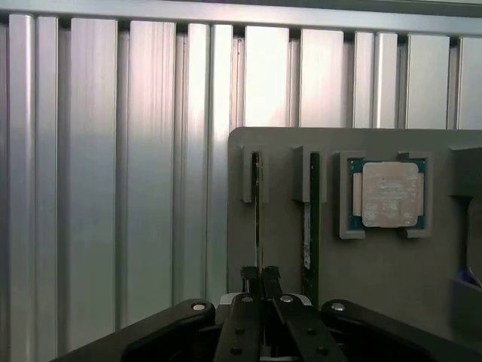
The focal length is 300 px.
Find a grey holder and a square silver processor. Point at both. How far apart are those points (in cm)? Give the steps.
Grey holder: at (376, 280), depth ≈ 20.9 cm
Square silver processor: at (388, 194), depth ≈ 19.5 cm
Difference in the image plane ≈ 6.1 cm
Depth difference = 20.9 − 19.5 = 1.4 cm
Distance = √(difference in the image plane² + depth difference²) = √(6.1² + 1.4²) = 6.3 cm
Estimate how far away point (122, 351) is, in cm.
7.6
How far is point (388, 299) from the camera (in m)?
0.21
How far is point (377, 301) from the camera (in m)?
0.21
